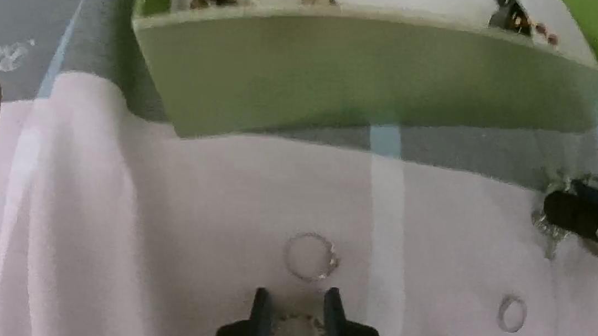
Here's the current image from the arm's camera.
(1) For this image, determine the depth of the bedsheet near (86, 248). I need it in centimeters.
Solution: 10.6 centimeters
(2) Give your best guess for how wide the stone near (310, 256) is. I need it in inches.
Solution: 0.8 inches
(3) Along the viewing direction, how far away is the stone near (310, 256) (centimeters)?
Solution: 13.4 centimeters
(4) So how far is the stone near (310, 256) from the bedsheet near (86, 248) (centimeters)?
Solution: 8.6 centimeters
